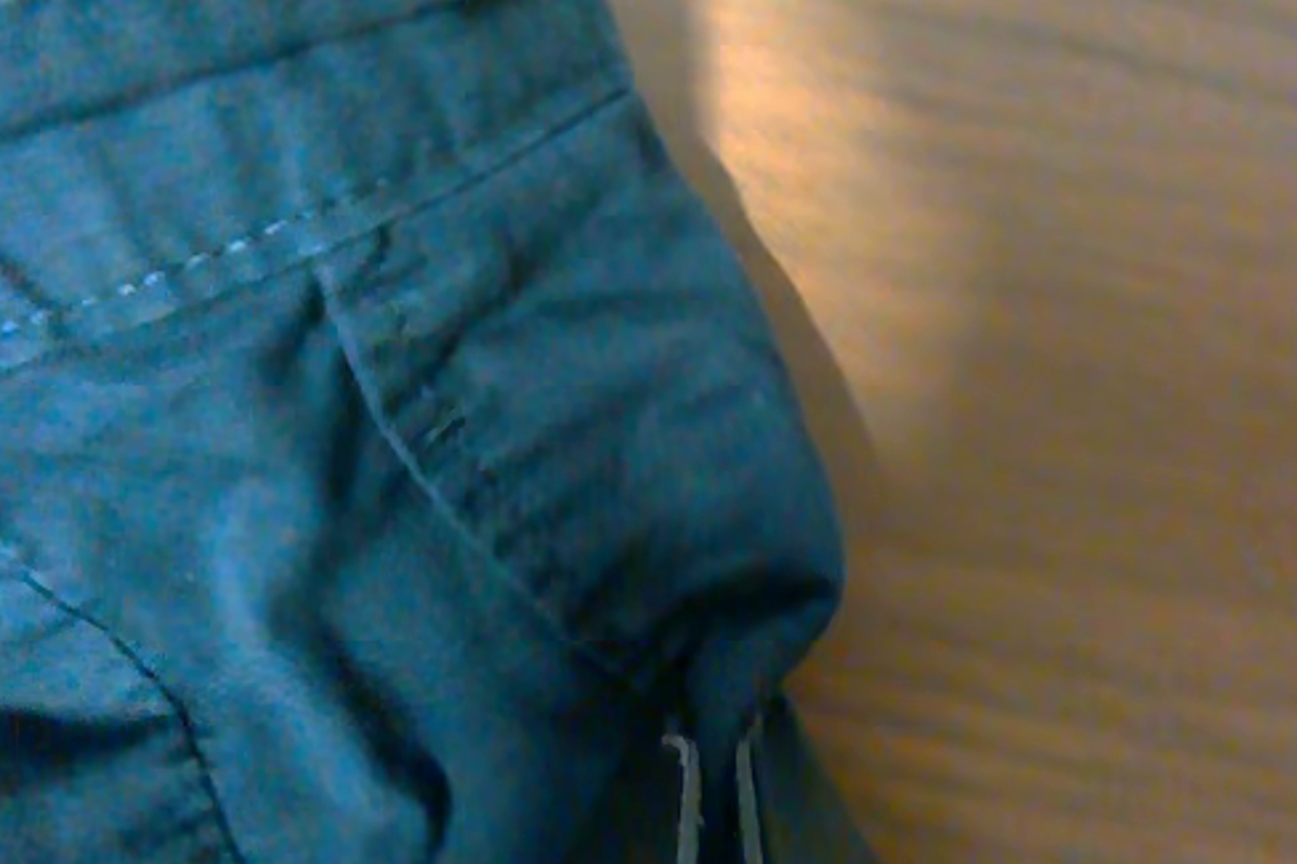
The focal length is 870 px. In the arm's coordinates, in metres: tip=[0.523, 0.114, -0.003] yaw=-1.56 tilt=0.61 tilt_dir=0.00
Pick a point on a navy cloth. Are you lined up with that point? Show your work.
Navy cloth: pixel (352, 509)
Spot straight below the gripper: (710, 739)
Error right in the picture ≈ -0.047 m
Error up in the picture ≈ 0.028 m
Picture right, in the arm's axes = (cos(yaw), sin(yaw)) = (cos(-1.56), sin(-1.56)) = (0.011, -1.000)
Picture up, in the arm's axes = (-sin(yaw), cos(yaw)) = (1.000, 0.011)
Move = error right · picture right + error up · picture up = -0.047 · (0.011, -1.000) + 0.028 · (1.000, 0.011) = (0.027, 0.047) m
Target = tip + move = (0.523, 0.114) + (0.027, 0.047) = (0.550, 0.161) m
Length of the move = √(0.027² + 0.047²) = 0.054 m
Lined up (within 0.02 m)? 0.054 ≥ 0.02, so no
